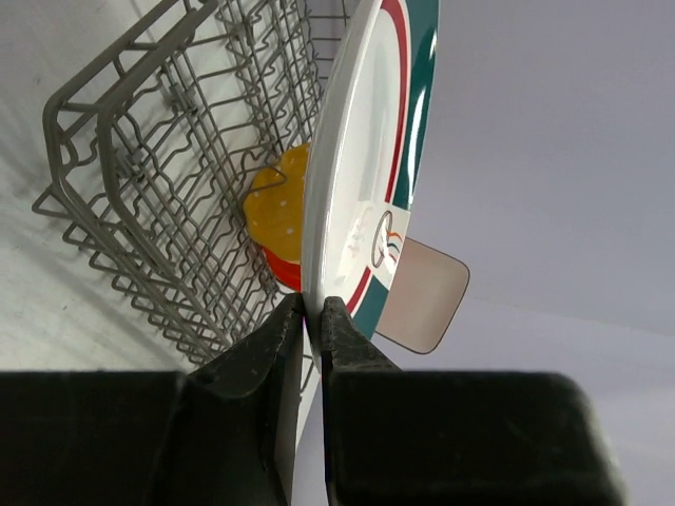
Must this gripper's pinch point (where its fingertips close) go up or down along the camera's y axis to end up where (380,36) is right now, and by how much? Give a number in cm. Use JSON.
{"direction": "up", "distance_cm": 10.5}

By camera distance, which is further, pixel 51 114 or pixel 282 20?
pixel 282 20

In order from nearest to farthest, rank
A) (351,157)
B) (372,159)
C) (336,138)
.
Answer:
1. (336,138)
2. (351,157)
3. (372,159)

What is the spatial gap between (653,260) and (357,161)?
2.535ft

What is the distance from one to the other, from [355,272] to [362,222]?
26 millimetres

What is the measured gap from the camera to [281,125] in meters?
0.537

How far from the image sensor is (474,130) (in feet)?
2.027

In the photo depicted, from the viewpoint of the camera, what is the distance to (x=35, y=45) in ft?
0.792

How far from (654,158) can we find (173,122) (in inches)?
24.36

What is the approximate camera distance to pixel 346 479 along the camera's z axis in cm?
3.0

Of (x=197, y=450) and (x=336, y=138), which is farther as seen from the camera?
(x=336, y=138)

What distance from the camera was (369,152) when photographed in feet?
0.661

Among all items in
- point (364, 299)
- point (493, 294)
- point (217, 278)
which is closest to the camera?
point (364, 299)

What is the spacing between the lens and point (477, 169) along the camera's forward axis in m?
0.678

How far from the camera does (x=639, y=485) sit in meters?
0.750

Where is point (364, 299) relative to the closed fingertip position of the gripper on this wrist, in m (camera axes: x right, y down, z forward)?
(0.025, 0.008, 0.085)

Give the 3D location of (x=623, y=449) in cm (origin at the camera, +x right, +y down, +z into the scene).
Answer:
(56.4, 36.9, 78.4)

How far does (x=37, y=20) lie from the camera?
0.240 m

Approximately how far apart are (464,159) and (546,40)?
21.4 centimetres

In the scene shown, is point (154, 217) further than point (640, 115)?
No

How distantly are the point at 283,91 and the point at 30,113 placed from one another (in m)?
0.329

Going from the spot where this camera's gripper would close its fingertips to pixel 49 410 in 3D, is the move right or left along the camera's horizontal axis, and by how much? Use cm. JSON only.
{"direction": "left", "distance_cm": 1.7}

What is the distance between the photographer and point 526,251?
80.4 centimetres

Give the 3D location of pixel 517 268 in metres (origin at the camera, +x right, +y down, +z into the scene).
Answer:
(0.391, 0.024, 0.858)

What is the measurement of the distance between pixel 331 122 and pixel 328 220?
2.7 cm

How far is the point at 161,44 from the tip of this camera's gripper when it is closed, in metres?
0.161

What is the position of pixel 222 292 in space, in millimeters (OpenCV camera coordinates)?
(-122, 40, 469)
